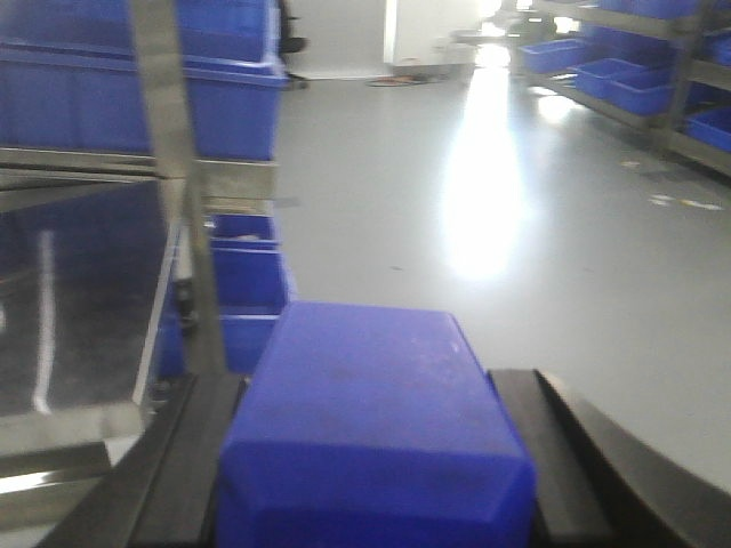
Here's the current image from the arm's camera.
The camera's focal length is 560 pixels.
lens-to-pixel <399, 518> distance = 70mm.
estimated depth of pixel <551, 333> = 1774mm.
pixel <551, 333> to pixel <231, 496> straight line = 1817mm.
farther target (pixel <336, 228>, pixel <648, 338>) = Pixel <336, 228>.
